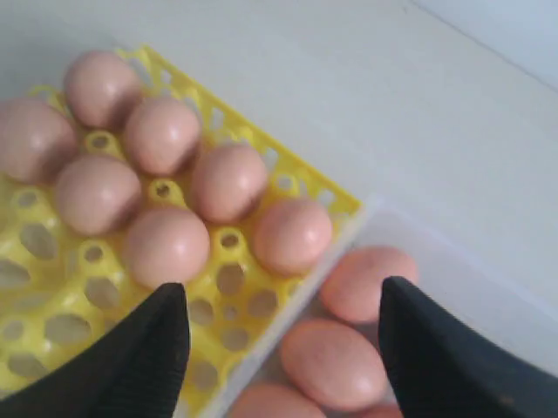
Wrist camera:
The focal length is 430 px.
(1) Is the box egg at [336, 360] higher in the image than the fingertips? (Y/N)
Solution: N.
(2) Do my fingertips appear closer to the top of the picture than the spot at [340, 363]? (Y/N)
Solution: Y.
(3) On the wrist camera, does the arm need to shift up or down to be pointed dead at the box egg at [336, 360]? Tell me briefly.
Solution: That's a move down.
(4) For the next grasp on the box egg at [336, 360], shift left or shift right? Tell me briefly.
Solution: Right, judging by the image.
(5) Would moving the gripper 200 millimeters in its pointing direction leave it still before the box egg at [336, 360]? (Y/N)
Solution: N.
